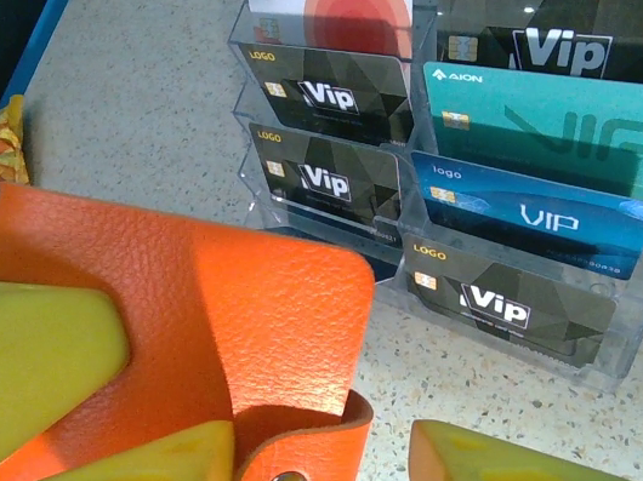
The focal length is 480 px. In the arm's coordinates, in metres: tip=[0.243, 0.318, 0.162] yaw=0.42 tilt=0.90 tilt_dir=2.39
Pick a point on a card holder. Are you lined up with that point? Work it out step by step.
Card holder: pixel (187, 318)
Going straight down, the gripper lands at: (323, 445)
Error right in the picture ≈ -0.016 m
Error up in the picture ≈ 0.023 m
Picture right, in the arm's axes = (cos(yaw), sin(yaw)) = (cos(0.42), sin(0.42)) = (0.913, 0.408)
Picture up, in the arm's axes = (-sin(yaw), cos(yaw)) = (-0.408, 0.913)
Move = error right * picture right + error up * picture up = -0.016 * (0.913, 0.408) + 0.023 * (-0.408, 0.913) = (-0.024, 0.014) m
New position = tip + move = (0.243, 0.318) + (-0.024, 0.014) = (0.219, 0.332) m
Length of the move = sqrt((-0.024)^2 + 0.014^2) = 0.028 m
Lined up (within 0.02 m)? 0.028 >= 0.02, so no
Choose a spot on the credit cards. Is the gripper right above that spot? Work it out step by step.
Credit cards: pixel (533, 210)
Going straight down, the gripper lands at: (323, 445)
Error right in the picture ≈ 0.043 m
Error up in the picture ≈ 0.080 m
Picture right, in the arm's axes = (cos(yaw), sin(yaw)) = (cos(0.42), sin(0.42)) = (0.913, 0.408)
Picture up, in the arm's axes = (-sin(yaw), cos(yaw)) = (-0.408, 0.913)
Move = error right * picture right + error up * picture up = 0.043 * (0.913, 0.408) + 0.080 * (-0.408, 0.913) = (0.007, 0.091) m
New position = tip + move = (0.243, 0.318) + (0.007, 0.091) = (0.250, 0.409) m
Length of the move = sqrt(0.007^2 + 0.091^2) = 0.091 m
Lined up (within 0.02 m)? 0.091 >= 0.02, so no
